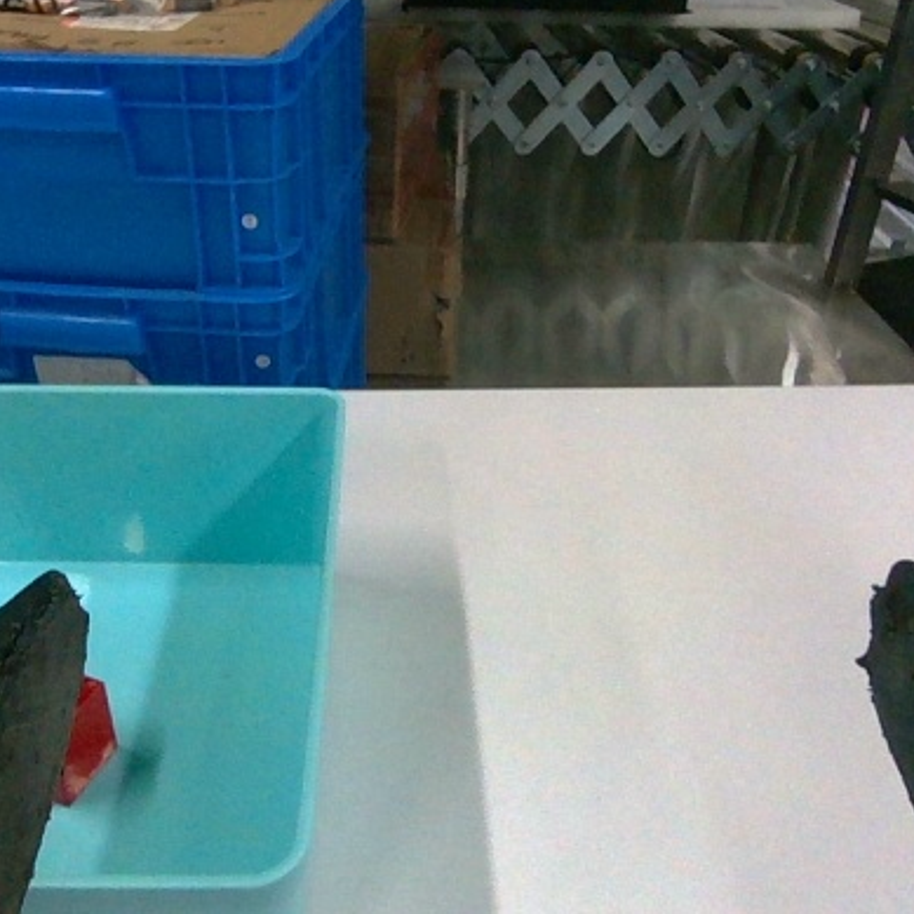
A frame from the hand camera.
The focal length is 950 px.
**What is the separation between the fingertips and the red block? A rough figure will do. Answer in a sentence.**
Right now, the red block is 312 millimetres from the gripper tips.

